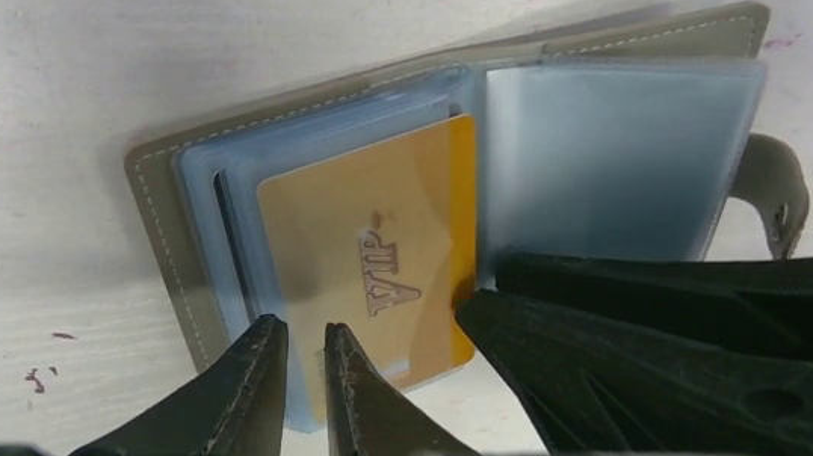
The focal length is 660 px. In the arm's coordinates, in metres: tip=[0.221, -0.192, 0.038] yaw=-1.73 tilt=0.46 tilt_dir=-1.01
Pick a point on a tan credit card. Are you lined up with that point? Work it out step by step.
Tan credit card: pixel (370, 212)
Spot straight below the gripper: (283, 295)
Gap right in the image ≈ 0.022 m
Gap up in the image ≈ 0.019 m
Image right, in the arm's axes = (cos(yaw), sin(yaw)) = (cos(-1.73), sin(-1.73)) = (-0.159, -0.987)
Image up, in the arm's axes = (-sin(yaw), cos(yaw)) = (0.987, -0.159)
Move = gap right × image right + gap up × image up = 0.022 × (-0.159, -0.987) + 0.019 × (0.987, -0.159) = (0.015, -0.025) m
Goal = tip + move = (0.221, -0.192) + (0.015, -0.025) = (0.236, -0.217) m
Length of the move = √(0.015² + (-0.025)²) = 0.029 m
Lined up (within 0.02 m)? 0.029 ≥ 0.02, so no
